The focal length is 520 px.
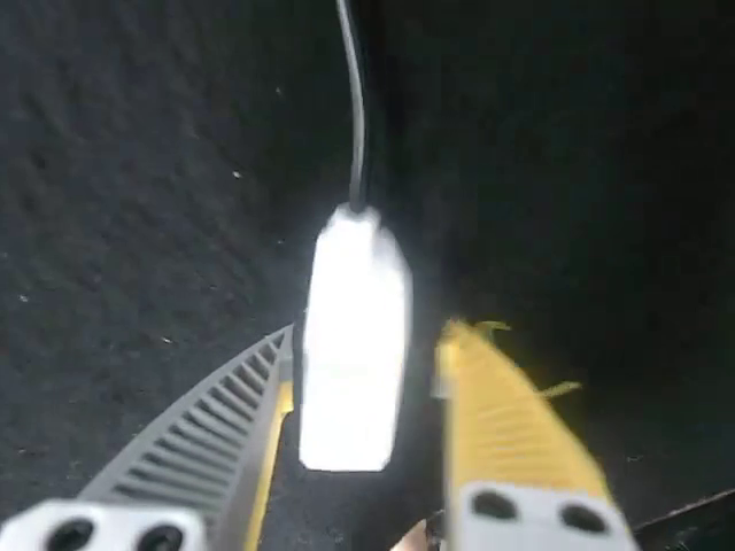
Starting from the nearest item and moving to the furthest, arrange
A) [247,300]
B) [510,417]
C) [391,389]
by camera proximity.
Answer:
[510,417] < [391,389] < [247,300]

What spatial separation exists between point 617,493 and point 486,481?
12.4 cm

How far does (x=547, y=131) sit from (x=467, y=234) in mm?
30

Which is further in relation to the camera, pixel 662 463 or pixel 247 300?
pixel 662 463

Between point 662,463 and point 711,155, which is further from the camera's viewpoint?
point 662,463

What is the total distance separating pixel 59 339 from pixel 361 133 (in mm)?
99

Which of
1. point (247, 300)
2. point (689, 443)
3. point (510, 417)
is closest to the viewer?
point (510, 417)

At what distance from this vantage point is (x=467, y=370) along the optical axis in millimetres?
109

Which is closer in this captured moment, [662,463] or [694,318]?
[694,318]

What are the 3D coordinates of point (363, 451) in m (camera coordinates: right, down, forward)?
(0.002, 0.043, 0.122)

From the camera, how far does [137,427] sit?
15.7cm

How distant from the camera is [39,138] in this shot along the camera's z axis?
0.392 ft

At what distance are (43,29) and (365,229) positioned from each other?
8.0 centimetres

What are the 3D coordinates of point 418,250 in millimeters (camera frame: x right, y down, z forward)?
(17, -4, 135)

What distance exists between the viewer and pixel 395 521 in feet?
0.588

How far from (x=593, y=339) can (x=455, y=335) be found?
5.0cm

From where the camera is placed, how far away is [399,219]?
13.1 centimetres

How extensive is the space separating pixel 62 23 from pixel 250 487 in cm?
10.1

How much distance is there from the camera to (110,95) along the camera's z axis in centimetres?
11.6

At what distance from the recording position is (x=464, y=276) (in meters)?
0.139

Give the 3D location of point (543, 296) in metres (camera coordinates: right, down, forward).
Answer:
(0.052, 0.008, 0.142)

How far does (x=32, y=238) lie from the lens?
130 mm

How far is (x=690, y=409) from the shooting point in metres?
0.159
